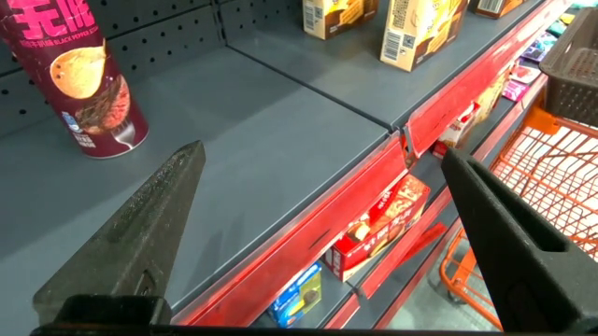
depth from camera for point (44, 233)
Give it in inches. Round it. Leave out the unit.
9
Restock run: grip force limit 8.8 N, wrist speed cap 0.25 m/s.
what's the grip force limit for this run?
8.8 N
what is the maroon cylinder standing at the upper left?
It's a can of snacks, apparently potato chips.
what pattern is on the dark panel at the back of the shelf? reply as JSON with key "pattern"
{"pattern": "rows of small holes"}
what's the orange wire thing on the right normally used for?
It's a shopping cart, used for carrying goods around a store.
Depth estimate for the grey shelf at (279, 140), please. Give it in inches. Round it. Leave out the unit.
11
